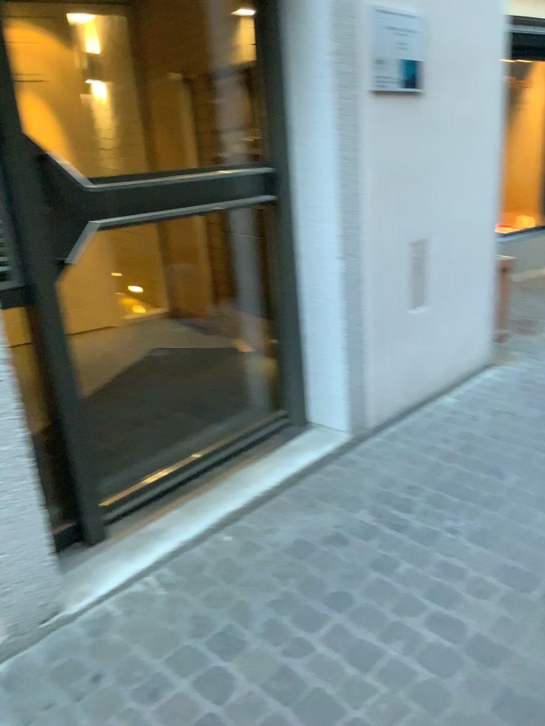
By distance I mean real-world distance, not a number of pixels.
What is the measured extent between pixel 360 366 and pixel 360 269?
0.41 metres

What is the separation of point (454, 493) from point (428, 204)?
134cm

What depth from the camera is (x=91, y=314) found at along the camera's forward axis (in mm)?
4680

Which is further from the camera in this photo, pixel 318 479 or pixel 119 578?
pixel 318 479

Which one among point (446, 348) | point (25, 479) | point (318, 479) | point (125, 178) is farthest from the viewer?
point (446, 348)

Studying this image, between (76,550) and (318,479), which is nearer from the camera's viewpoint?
(76,550)

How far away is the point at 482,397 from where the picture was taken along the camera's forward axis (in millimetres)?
3098

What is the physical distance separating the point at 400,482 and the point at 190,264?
2.55 m

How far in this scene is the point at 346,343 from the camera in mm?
2492

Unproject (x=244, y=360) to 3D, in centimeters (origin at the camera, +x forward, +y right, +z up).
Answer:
(365, -16, -3)

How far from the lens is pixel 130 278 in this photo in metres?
4.70

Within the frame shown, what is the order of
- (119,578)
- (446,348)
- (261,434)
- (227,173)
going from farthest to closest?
(446,348)
(261,434)
(227,173)
(119,578)

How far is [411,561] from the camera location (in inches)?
74.3

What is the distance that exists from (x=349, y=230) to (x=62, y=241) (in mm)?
1114

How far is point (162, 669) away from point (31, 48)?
3.98 meters

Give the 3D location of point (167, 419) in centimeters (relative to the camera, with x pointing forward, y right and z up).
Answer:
(297, -51, -32)

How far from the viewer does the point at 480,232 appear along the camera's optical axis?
3221 mm

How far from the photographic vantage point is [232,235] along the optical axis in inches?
151

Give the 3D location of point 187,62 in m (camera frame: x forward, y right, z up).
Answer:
(3.77, -0.52, 1.82)

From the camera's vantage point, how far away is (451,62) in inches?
108

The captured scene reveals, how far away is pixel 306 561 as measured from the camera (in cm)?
191

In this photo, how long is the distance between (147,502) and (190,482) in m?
0.19

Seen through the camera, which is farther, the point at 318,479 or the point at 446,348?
the point at 446,348
